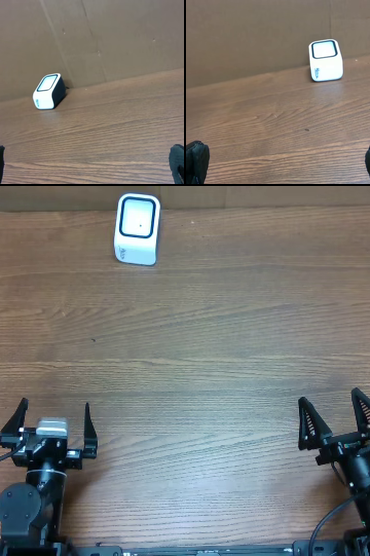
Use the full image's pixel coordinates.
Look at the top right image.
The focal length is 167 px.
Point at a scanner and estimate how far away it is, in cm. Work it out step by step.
Pixel: (326, 60)
Edge pixels: (309, 62), (341, 58)
Apparent size = √((341 - 309)² + (62 - 58)²) = 32 px
Actual size ≈ 9.0 cm
Distance = focal length × actual size / apparent size = 167 × 9.0 / 32 = 47.0 cm
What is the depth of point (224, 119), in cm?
42.9
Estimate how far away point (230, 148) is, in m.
0.340
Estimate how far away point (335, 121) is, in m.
0.348
